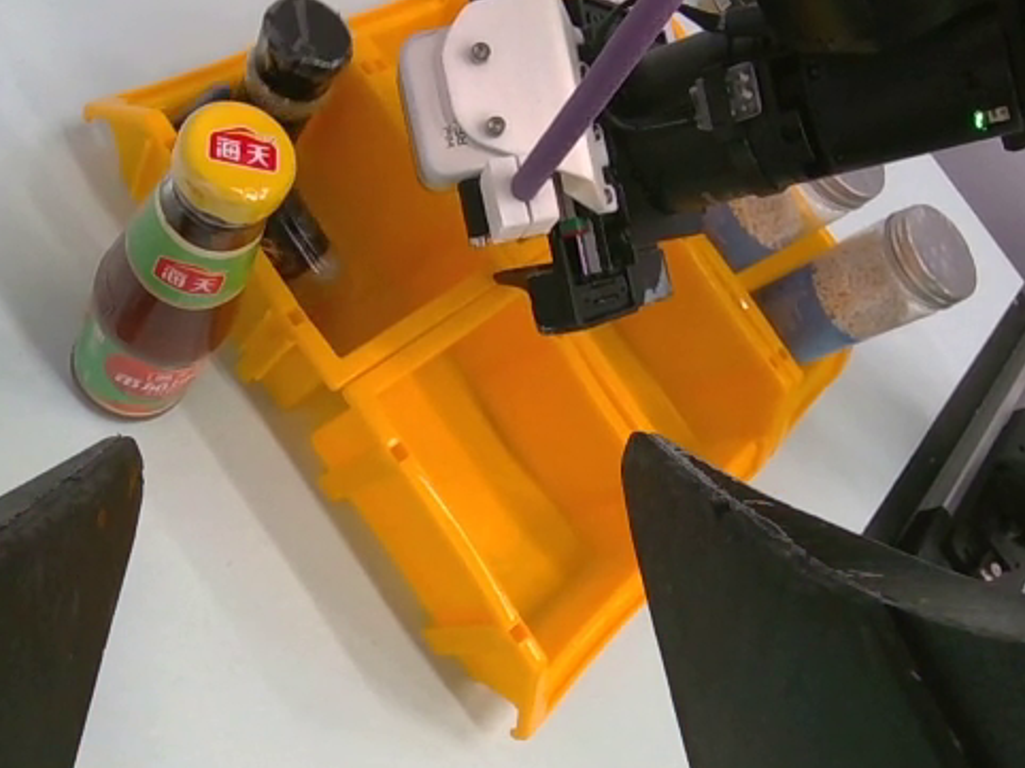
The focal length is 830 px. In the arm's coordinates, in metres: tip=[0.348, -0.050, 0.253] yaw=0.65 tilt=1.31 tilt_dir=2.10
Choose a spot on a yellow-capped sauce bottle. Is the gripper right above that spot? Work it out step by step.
Yellow-capped sauce bottle: at (173, 277)
Going straight down, the gripper lands at: (157, 607)
Offset right in the picture ≈ -0.026 m
Offset up in the picture ≈ 0.085 m
Picture right, in the arm's axes = (cos(yaw), sin(yaw)) = (cos(0.65), sin(0.65)) = (0.796, 0.605)
Picture up, in the arm's axes = (-sin(yaw), cos(yaw)) = (-0.605, 0.796)
Move = offset right · picture right + offset up · picture up = -0.026 · (0.796, 0.605) + 0.085 · (-0.605, 0.796) = (-0.072, 0.052) m
Goal = tip + move = (0.348, -0.050) + (-0.072, 0.052) = (0.276, 0.002) m
Length of the move = √((-0.072)² + 0.052²) = 0.089 m
Lined up (within 0.02 m)? 0.089 ≥ 0.02, so no
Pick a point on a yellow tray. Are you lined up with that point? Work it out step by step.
Yellow tray: at (475, 439)
Going straight down, the gripper lands at: (157, 607)
Offset right in the picture ≈ 0.160 m
Offset up in the picture ≈ 0.096 m
Picture right, in the arm's axes = (cos(yaw), sin(yaw)) = (cos(0.65), sin(0.65)) = (0.796, 0.605)
Picture up, in the arm's axes = (-sin(yaw), cos(yaw)) = (-0.605, 0.796)
Move = offset right · picture right + offset up · picture up = 0.160 · (0.796, 0.605) + 0.096 · (-0.605, 0.796) = (0.069, 0.173) m
Goal = tip + move = (0.348, -0.050) + (0.069, 0.173) = (0.417, 0.123) m
Length of the move = √(0.069² + 0.173²) = 0.186 m
Lined up (within 0.02 m)? 0.186 ≥ 0.02, so no
